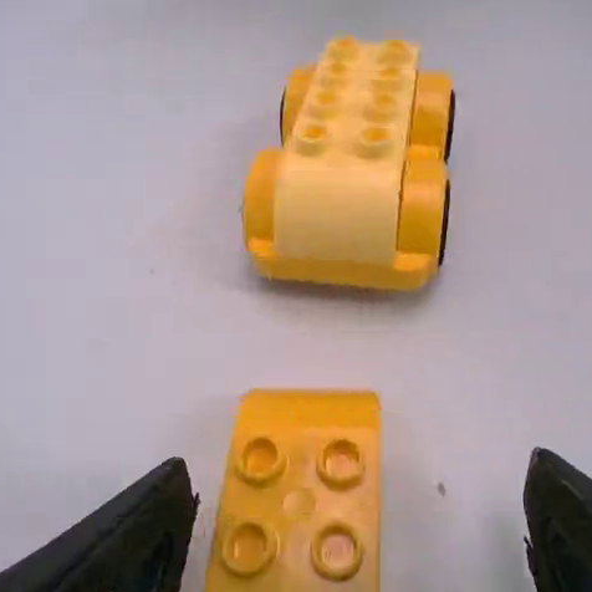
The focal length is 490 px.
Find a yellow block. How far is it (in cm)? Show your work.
Pixel: (299, 510)
Opposite edges: (221, 493), (378, 494)
Apparent size = sqrt((378 - 221)**2 + (494 - 493)**2) = 157 px
Physical size ~ 3.0 cm
Depth = focal length * physical size / apparent size = 490 * 3.0 / 157 = 9.4 cm
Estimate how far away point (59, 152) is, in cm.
19.6
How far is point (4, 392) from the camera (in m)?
0.134
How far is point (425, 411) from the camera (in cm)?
12.8
